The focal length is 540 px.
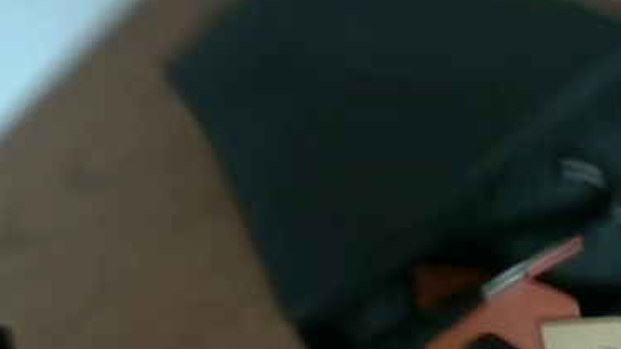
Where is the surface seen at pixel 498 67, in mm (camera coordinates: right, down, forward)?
(88, -51, 269)

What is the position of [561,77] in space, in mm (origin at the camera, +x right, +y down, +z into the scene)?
(107, -42, 246)

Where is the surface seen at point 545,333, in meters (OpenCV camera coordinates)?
(0.106, 0.072, 0.261)

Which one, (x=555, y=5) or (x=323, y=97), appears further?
(x=323, y=97)

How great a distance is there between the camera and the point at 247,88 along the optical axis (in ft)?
1.259

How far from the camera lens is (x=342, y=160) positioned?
0.988ft

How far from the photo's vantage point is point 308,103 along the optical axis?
340mm

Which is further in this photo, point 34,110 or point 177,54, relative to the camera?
point 34,110

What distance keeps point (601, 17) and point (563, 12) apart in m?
0.017

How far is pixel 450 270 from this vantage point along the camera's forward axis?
11.89 inches

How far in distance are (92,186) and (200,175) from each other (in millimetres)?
100

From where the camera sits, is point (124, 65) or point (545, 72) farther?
point (124, 65)

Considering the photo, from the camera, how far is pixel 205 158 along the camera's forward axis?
385mm

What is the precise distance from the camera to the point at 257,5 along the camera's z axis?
1.317 feet

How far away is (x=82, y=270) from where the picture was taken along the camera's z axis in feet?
1.305

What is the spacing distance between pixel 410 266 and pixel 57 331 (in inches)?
10.67

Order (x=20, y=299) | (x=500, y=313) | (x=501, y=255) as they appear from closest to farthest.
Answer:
(x=500, y=313)
(x=501, y=255)
(x=20, y=299)

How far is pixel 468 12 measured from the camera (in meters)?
0.302

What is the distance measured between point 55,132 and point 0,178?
0.231 ft

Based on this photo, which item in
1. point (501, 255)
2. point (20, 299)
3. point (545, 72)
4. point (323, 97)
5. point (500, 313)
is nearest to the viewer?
point (545, 72)

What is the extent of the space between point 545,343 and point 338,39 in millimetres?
211

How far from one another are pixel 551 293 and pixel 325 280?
0.105 m

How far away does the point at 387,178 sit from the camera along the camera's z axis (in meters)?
0.275
